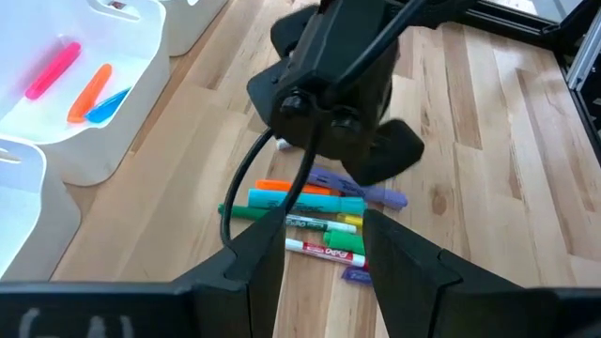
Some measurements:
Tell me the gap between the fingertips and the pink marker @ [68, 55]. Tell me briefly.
About 0.395 meters from the pink marker @ [68, 55].
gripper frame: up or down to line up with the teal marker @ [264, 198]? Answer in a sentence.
In the end effector's frame, pointing straight at the teal marker @ [264, 198] requires the gripper to move down.
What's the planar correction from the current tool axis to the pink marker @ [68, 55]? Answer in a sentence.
To line the gripper up with the pink marker @ [68, 55] in its own frame, it should move 0.280 meters left and 0.062 meters up.
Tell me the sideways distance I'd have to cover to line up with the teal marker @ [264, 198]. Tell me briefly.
From here, 0.048 meters left.
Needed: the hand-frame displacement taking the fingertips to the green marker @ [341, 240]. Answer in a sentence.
You'd move 0.026 meters right, 0.105 meters down and 0.153 meters forward.
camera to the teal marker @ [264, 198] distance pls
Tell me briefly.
Somewhere near 0.299 meters.
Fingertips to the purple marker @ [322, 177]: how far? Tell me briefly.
0.212 meters from the fingertips.
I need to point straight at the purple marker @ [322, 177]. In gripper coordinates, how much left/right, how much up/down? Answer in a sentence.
The sideways and vertical offset from the gripper's axis to the purple marker @ [322, 177] is 0.010 meters right and 0.060 meters down.
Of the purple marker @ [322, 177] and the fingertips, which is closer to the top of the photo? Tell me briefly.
The purple marker @ [322, 177] is closer to the top edge than the fingertips.
